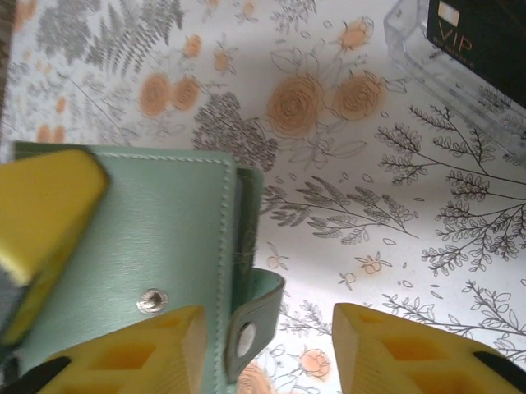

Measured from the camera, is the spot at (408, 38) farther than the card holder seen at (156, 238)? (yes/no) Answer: Yes.
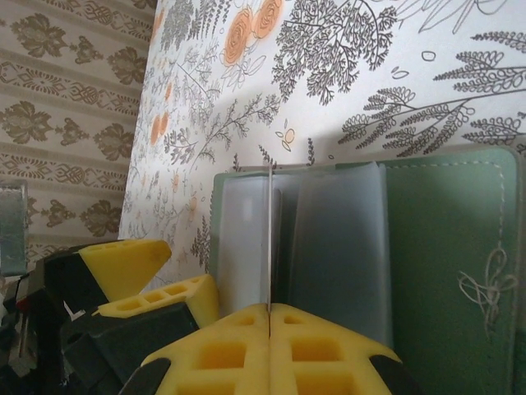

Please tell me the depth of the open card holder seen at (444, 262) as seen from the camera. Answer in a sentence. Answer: The distance from the camera to the open card holder seen at (444, 262) is 85 mm.
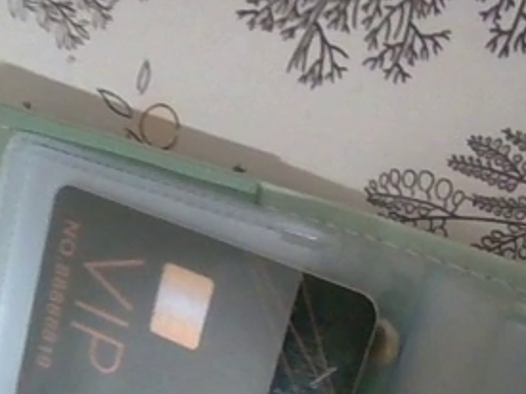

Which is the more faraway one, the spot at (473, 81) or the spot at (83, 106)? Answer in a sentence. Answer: Checking the spot at (473, 81) against the spot at (83, 106), the farther from the camera turns out to be the spot at (83, 106).
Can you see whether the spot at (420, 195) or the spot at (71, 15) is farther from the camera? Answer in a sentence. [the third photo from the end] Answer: From the camera's viewpoint, the farther of the spot at (420, 195) and the spot at (71, 15) is the spot at (71, 15).
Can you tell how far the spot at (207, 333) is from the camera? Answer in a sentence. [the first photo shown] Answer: Looking through the camera, the spot at (207, 333) is about 105 mm away.
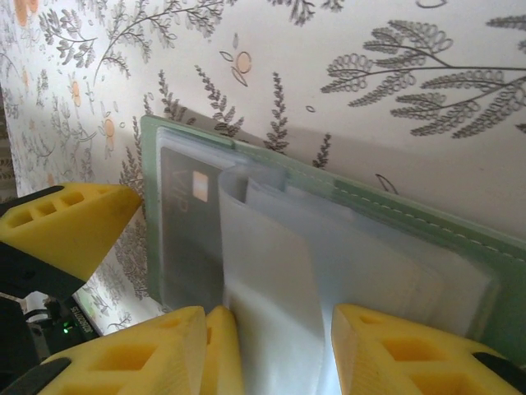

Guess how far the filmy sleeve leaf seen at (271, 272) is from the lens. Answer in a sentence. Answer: Measured from the camera, the filmy sleeve leaf seen at (271, 272) is 102 mm away.
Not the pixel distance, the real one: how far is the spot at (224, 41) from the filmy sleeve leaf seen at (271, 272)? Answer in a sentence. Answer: From the spot at (224, 41) to the filmy sleeve leaf seen at (271, 272) it is 85 mm.
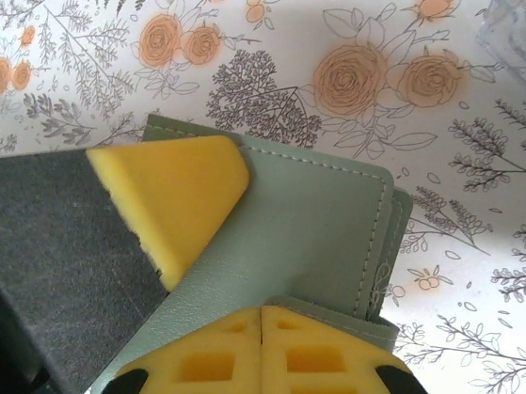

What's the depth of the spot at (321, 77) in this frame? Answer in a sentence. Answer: The estimated depth of the spot at (321, 77) from the camera is 206 mm.
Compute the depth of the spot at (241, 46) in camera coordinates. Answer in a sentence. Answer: The range from the camera to the spot at (241, 46) is 231 mm.
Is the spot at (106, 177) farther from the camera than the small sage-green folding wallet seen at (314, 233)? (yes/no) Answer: No.
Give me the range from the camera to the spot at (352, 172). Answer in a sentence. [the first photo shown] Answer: The distance between the lens and the spot at (352, 172) is 187 mm.
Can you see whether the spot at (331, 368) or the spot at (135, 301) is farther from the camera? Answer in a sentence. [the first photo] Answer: Of the spot at (331, 368) and the spot at (135, 301), the one sitting further away is the spot at (331, 368).
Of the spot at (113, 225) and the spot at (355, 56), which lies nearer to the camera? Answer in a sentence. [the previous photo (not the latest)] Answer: Looking at the spot at (113, 225) and the spot at (355, 56), the camera sits closer to the spot at (355, 56).
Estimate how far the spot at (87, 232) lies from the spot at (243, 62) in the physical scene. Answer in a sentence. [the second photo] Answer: Between the spot at (243, 62) and the spot at (87, 232), the distance is 495 mm.
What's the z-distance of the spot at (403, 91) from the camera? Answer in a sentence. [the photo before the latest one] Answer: Along the camera's viewing axis, the spot at (403, 91) is 79 mm out.
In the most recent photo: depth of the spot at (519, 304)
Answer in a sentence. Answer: In camera coordinates, the spot at (519, 304) has a depth of 160 mm.
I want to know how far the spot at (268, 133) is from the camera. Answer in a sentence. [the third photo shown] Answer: The distance from the camera to the spot at (268, 133) is 113 mm.
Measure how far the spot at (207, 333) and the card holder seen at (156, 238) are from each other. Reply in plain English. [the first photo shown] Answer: Straight-line distance, the spot at (207, 333) to the card holder seen at (156, 238): 36 mm.
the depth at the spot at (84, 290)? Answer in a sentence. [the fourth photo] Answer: Seen from the camera, the spot at (84, 290) lies at a depth of 307 mm.
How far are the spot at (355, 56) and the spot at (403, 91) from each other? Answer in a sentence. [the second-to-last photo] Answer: The 3D distance between the spot at (355, 56) and the spot at (403, 91) comes to 16 mm.
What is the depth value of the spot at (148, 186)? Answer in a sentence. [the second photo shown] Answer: The distance from the camera to the spot at (148, 186) comes out to 398 mm.
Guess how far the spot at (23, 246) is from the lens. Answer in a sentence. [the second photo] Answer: Along the camera's viewing axis, the spot at (23, 246) is 144 mm out.
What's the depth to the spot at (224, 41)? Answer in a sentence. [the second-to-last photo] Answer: Along the camera's viewing axis, the spot at (224, 41) is 118 mm out.
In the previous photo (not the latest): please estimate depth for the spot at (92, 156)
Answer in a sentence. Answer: The z-distance from the camera to the spot at (92, 156) is 228 mm.
